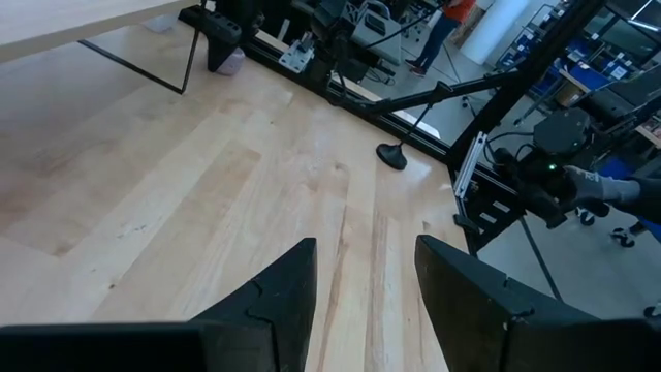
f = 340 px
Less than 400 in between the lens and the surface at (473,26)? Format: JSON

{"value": true}

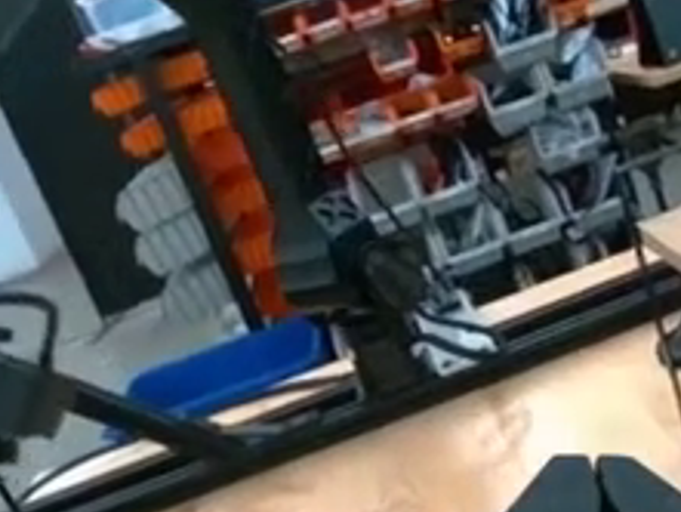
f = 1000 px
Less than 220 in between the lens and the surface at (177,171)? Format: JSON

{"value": true}

